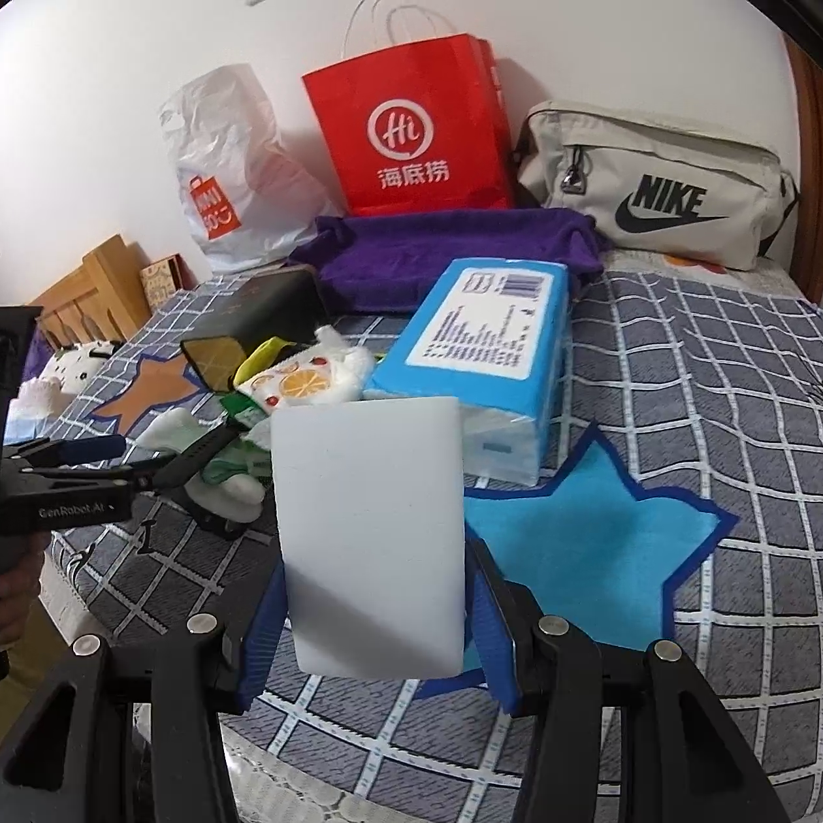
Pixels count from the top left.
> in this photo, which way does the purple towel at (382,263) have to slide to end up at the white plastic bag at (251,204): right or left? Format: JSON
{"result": "left"}
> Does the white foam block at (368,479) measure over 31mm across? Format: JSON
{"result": true}
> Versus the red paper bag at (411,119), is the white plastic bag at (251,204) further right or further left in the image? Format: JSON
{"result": "left"}
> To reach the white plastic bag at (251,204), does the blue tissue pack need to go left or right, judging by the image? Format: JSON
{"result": "left"}
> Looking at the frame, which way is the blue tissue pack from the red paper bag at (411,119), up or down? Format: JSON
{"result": "down"}
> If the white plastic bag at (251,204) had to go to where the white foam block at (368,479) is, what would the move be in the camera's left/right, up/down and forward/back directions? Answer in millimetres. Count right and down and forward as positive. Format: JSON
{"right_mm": 169, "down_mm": 336, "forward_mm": -356}
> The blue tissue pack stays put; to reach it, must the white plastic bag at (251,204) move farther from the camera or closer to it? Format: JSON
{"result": "closer"}
